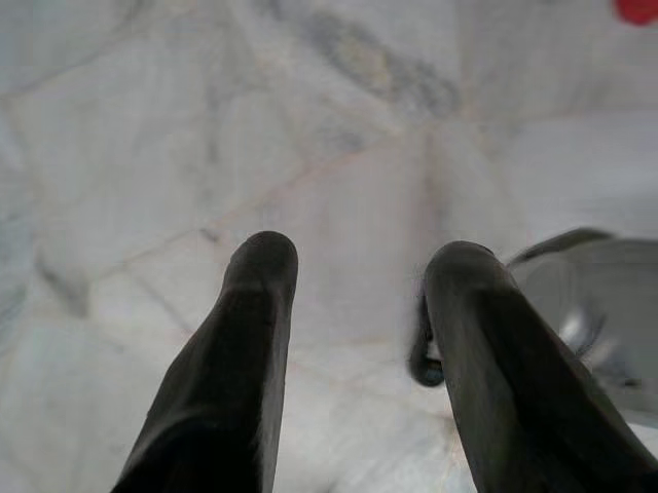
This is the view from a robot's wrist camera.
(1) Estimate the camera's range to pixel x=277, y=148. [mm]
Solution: 638 mm or so.
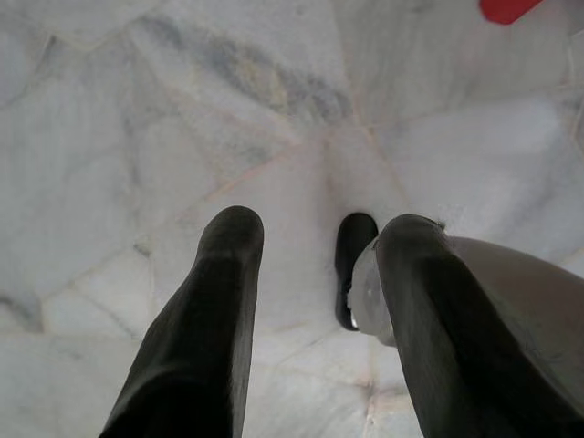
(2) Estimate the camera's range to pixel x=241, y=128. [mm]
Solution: 630 mm or so.
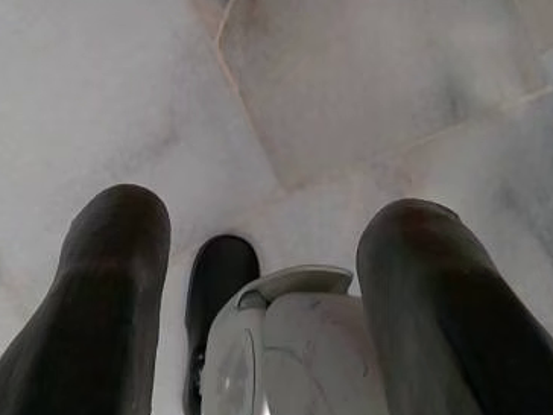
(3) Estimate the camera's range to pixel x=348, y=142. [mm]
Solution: 658 mm or so.
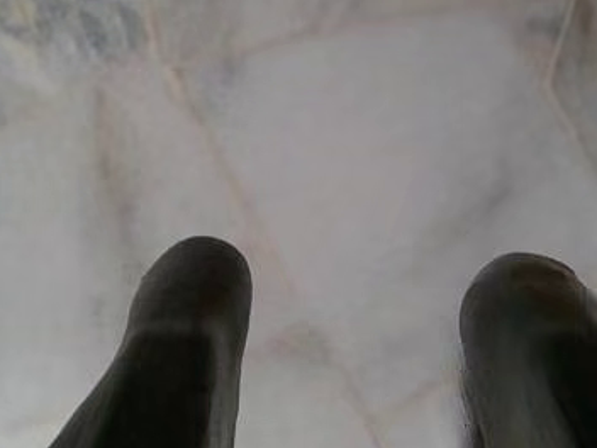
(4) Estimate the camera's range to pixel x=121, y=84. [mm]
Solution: 667 mm or so.
